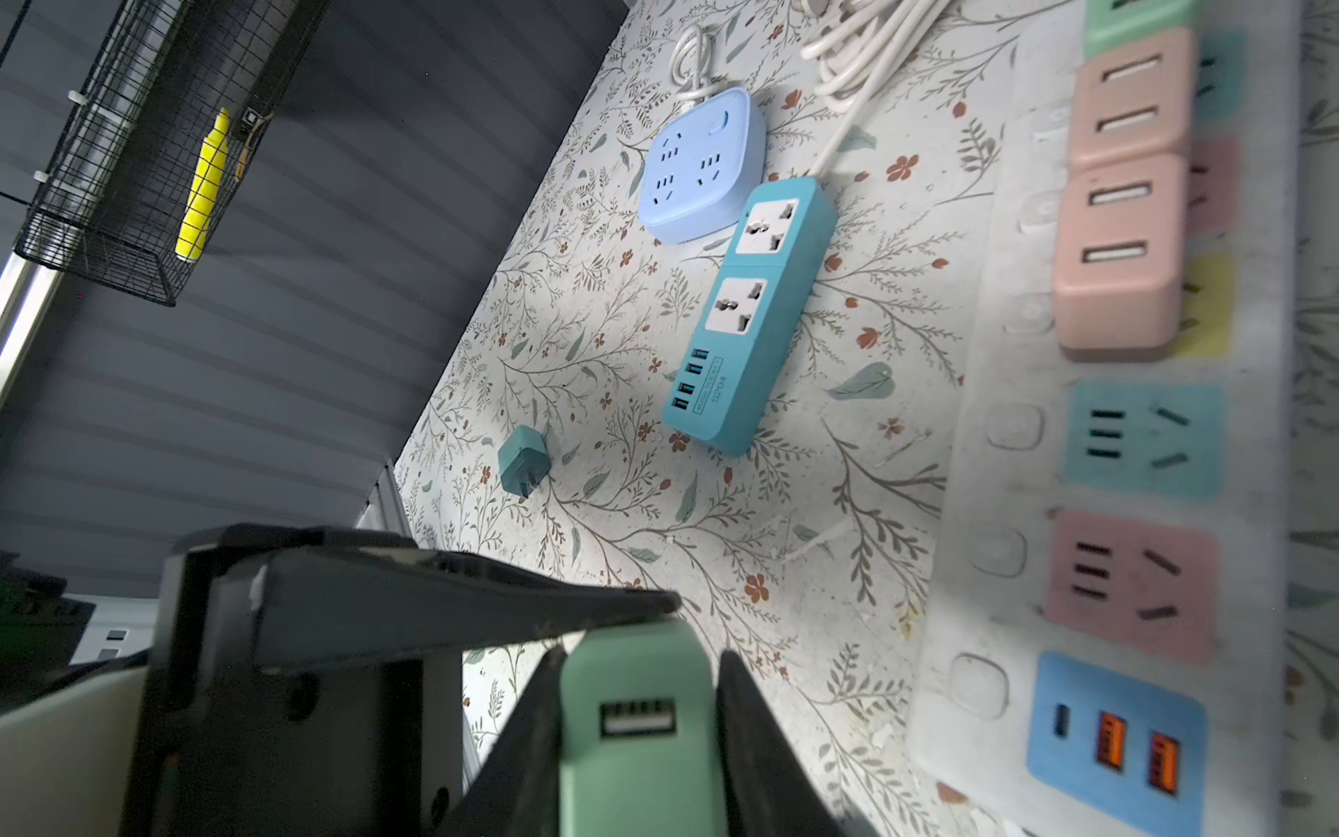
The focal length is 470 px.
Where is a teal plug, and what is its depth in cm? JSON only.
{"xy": [523, 457], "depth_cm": 40.2}
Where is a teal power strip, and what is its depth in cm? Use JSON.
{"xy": [778, 245], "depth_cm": 27.5}
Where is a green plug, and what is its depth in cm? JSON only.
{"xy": [639, 777], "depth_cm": 7.3}
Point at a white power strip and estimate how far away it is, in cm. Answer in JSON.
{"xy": [987, 629], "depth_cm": 15.6}
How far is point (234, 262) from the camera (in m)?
0.54
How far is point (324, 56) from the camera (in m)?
0.52
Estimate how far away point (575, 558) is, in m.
0.35
